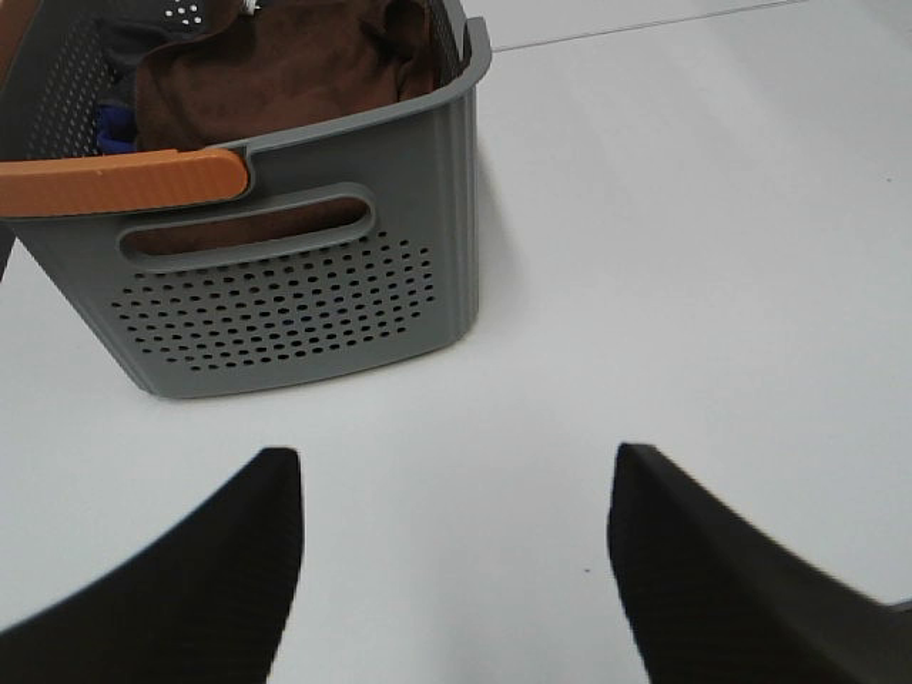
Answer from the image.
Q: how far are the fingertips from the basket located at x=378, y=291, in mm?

around 285 millimeters

